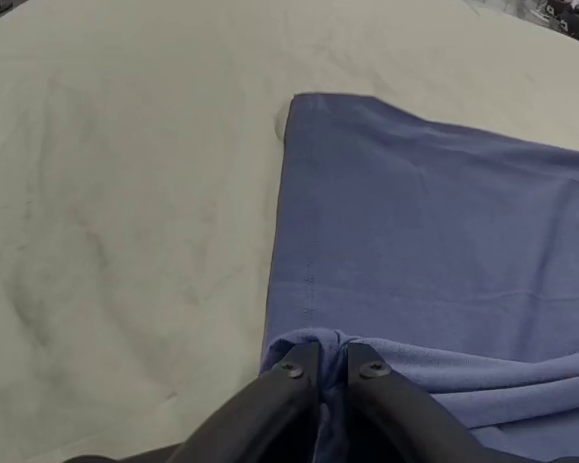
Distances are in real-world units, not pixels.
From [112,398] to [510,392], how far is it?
18.5cm

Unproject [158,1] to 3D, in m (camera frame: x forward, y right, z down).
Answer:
(0.409, -0.211, -0.341)

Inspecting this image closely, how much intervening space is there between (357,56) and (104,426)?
0.38 m

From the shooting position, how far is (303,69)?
0.976ft

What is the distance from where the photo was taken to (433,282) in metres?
0.17

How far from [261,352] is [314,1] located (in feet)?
1.65

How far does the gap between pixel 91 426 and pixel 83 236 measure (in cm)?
10.4

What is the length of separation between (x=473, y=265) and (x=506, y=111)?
0.755ft

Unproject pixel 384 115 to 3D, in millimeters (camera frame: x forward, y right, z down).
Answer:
(241, 73, -90)

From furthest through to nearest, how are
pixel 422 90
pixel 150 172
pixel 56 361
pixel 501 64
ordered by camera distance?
1. pixel 501 64
2. pixel 422 90
3. pixel 150 172
4. pixel 56 361

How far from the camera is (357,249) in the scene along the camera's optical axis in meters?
0.18

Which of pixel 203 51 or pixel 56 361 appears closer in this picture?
pixel 56 361

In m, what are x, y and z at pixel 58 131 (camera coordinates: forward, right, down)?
(0.223, -0.188, -0.074)

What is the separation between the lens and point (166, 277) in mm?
166

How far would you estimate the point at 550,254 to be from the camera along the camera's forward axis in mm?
174

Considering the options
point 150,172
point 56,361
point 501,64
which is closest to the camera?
point 56,361

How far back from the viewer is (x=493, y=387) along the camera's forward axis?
0.441ft

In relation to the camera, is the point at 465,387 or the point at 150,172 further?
the point at 150,172

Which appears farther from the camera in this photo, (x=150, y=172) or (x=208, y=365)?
(x=150, y=172)

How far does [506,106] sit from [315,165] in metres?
0.25

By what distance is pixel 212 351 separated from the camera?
148 millimetres

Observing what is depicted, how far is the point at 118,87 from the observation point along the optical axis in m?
0.26

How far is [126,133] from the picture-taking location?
22.6cm
